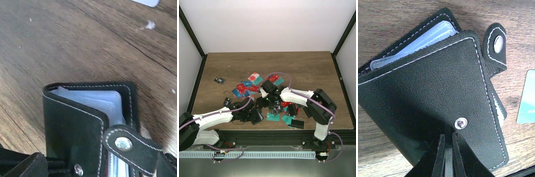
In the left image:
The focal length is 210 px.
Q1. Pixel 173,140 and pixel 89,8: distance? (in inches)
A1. 4.2 inches

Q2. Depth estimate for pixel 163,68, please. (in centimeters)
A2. 12.5 centimeters

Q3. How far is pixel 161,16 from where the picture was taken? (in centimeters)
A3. 12.1 centimeters

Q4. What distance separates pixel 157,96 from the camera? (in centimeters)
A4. 13.0 centimeters

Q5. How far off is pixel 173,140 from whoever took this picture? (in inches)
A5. 5.0 inches

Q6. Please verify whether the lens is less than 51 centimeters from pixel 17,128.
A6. yes

